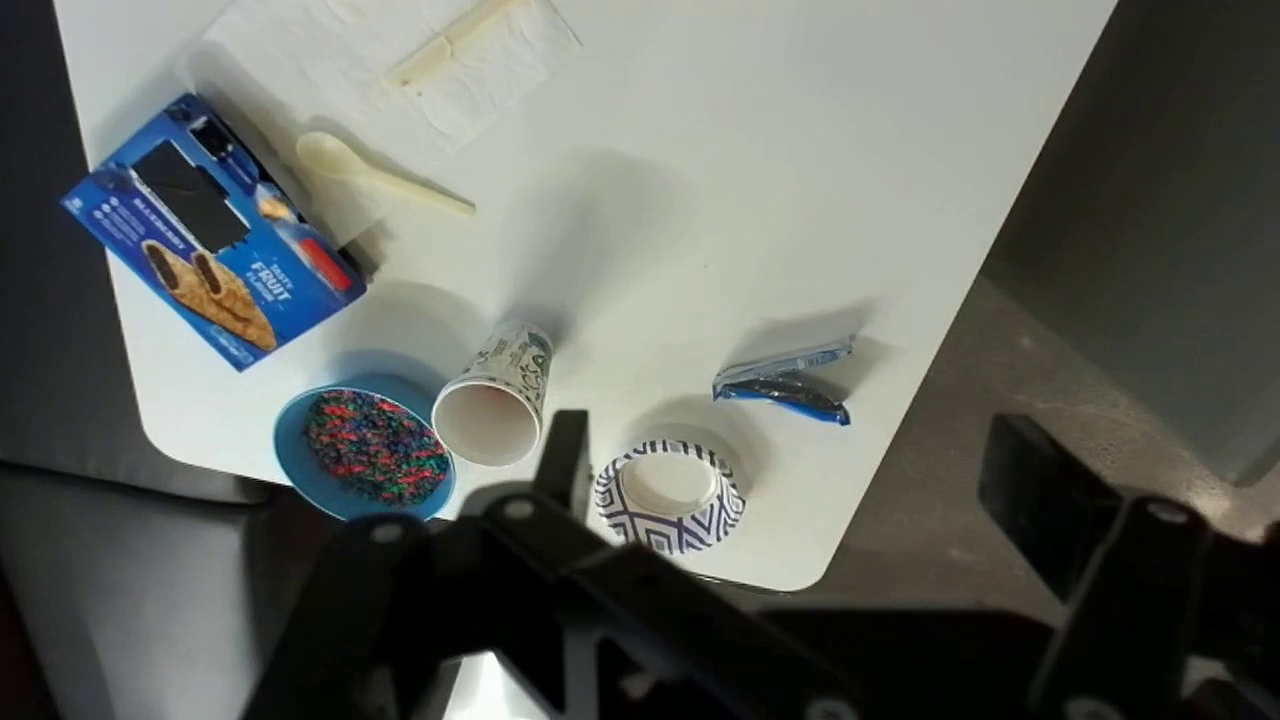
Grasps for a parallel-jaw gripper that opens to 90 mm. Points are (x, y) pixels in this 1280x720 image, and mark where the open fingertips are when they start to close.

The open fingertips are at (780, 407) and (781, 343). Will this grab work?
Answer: Yes

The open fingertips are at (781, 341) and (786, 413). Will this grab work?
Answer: Yes

